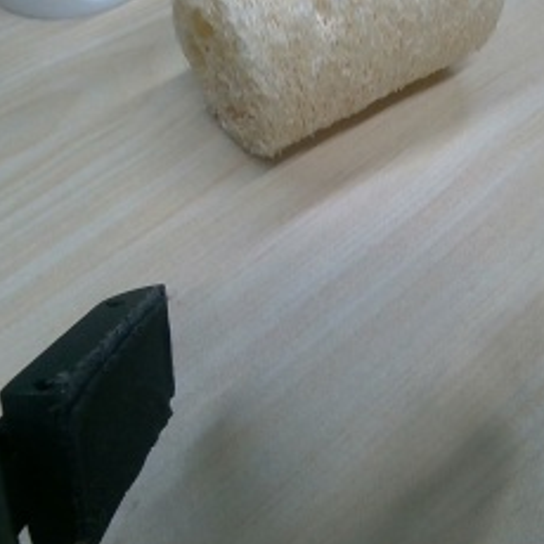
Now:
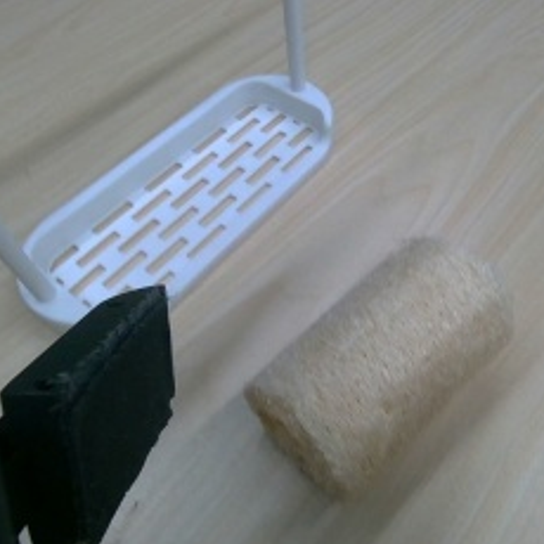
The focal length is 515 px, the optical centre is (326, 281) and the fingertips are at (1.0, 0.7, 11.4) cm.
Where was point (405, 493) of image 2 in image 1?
[347, 178]
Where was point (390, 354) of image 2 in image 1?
out of view
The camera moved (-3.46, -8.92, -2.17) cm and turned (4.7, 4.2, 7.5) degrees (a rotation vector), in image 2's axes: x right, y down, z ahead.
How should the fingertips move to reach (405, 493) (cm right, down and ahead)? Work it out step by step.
Match in image 1: (347, 178)
Lens distortion: small
Without the rotation = (347, 178) rotated by (-4.7, -4.2, -7.5) degrees = (299, 222)
Shift in y = 222 − 493 = -271 px
Pixels from centre = 222 − 281 = -59 px
Depth = (focal length × move down − pixels from centre × move ahead) ÷ shift = (515 × (-8.92) − (-59) × (-2.17)) ÷ (-271) = (-4593.8 − 128.03) ÷ (-271) = -4721.83 ÷ (-271) = 17.4 cm
Right of the camera = (x − centre x) × depth ÷ focal length = (405 − 326) × 17.4 ÷ 515 = 2.7 cm
Down from the camera = (y − centre y) × depth ÷ focal length = (493 − 281) × 17.4 ÷ 515 = 7.2 cm
From the fingertips = (right, down, depth) − fingertips = (2.7, 7.2, 17.4) − (1.0, 0.7, 11.4) = (1.7, 6.5, 6.0) cm
Between the fingers? no
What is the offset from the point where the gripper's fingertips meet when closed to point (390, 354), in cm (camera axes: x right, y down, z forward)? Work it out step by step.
Match in image 1: out of view, so can't triangulate
Estimated depth ≈ 14.9 cm
Right of the camera = (x − centre x) × depth ÷ focal length = (390 − 326) × 14.9 ÷ 515 = 1.9 cm
Down from the camera = (y − centre y) × depth ÷ focal length = (354 − 281) × 14.9 ÷ 515 = 2.1 cm
From the fingertips = (right, down, depth) − fingertips = (1.9, 2.1, 14.9) − (1.0, 0.7, 11.4) = (0.9, 1.4, 3.5) cm
Between the fingers? no
